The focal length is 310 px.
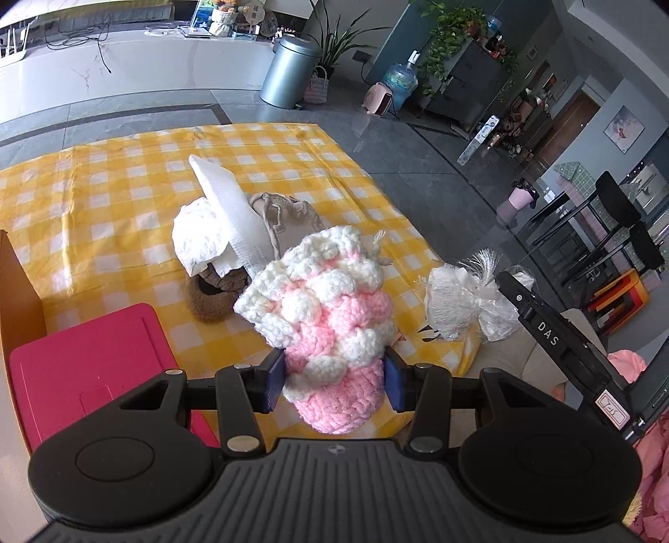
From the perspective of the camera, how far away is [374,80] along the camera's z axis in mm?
2201

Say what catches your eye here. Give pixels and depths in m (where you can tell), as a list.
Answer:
- beige drawstring pouch (289, 217): 0.341 m
- yellow checked cloth (105, 188): 0.320 m
- red box (84, 368): 0.130 m
- cardboard panel (19, 293)
- white sheet (222, 196): 0.266 m

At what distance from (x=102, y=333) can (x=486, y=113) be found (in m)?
4.019

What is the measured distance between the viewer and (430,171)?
5.885 feet

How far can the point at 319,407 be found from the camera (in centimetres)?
12.5

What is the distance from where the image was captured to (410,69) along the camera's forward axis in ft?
6.728

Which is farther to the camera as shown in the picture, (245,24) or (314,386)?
(245,24)

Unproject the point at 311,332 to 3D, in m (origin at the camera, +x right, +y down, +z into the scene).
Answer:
(-0.010, 0.021, 0.125)

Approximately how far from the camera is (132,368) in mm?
146

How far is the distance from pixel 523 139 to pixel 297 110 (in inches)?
175.42

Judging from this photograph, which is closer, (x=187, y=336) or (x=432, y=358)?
(x=187, y=336)

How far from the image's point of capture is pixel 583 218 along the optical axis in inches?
71.21

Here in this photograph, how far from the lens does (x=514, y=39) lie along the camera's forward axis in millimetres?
2308

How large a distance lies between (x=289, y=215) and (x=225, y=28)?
1.561 metres

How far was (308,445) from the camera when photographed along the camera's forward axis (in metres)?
0.060

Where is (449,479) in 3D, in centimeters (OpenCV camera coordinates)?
(2.2, 4.0, 4.9)

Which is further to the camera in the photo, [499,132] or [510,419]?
[499,132]

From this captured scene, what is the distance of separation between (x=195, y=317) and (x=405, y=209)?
123.0 centimetres
